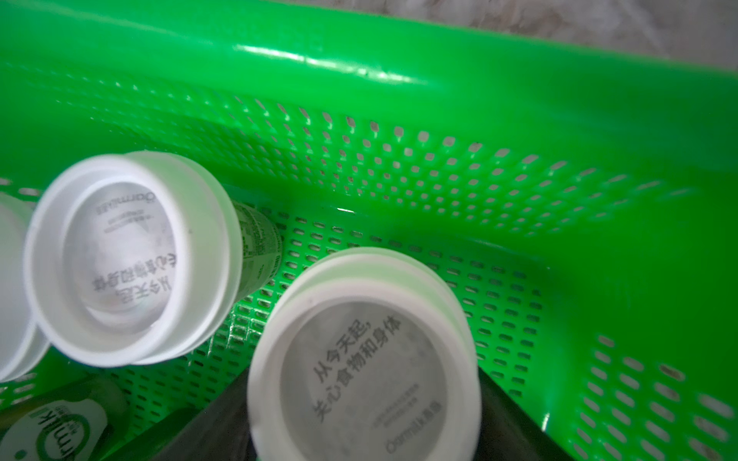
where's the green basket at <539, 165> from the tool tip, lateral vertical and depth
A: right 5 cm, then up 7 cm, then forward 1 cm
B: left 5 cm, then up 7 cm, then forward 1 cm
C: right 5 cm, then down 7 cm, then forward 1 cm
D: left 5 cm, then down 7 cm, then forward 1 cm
A

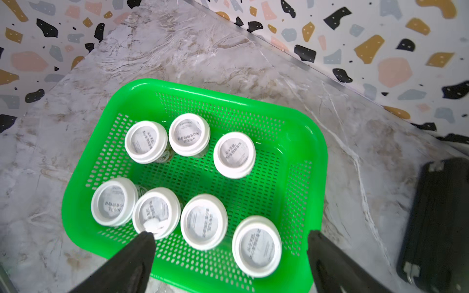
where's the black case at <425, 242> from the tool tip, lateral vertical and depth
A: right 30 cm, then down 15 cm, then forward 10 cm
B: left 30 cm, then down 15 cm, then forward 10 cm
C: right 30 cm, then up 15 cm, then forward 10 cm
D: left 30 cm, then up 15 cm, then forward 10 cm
A

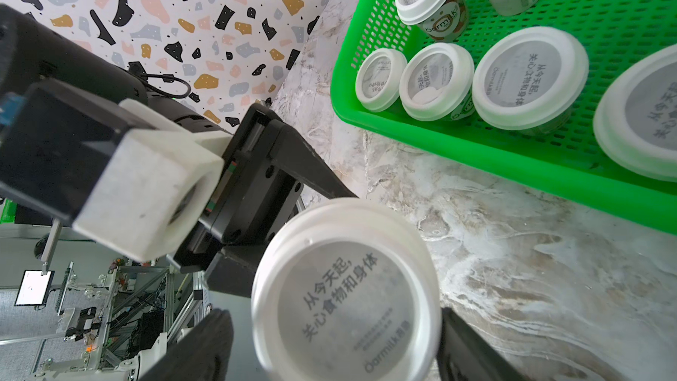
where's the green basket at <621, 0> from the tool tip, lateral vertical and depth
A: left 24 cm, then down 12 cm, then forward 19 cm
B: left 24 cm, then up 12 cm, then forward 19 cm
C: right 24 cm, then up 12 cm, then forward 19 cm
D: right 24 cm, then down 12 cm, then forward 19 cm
C

